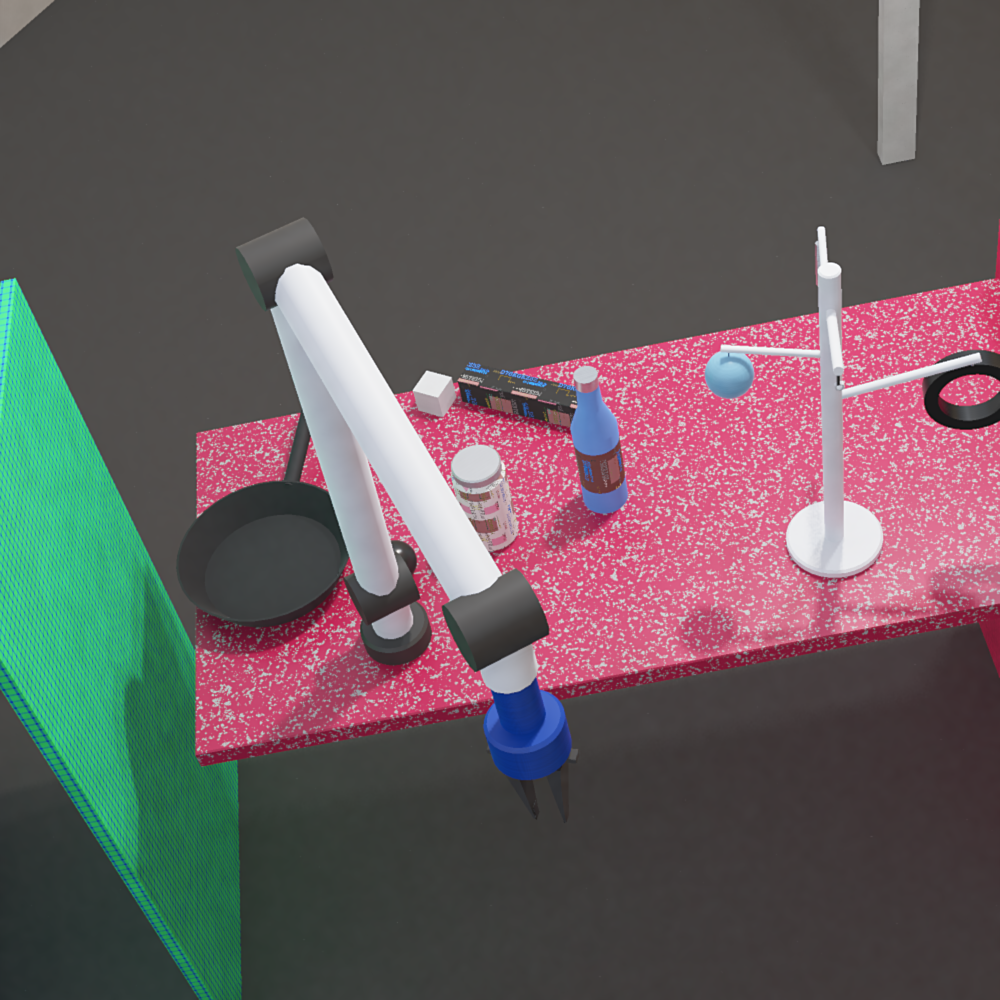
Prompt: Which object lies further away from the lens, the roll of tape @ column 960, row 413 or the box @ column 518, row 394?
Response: The box.

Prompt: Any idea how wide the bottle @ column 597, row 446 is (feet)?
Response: 0.2 ft.

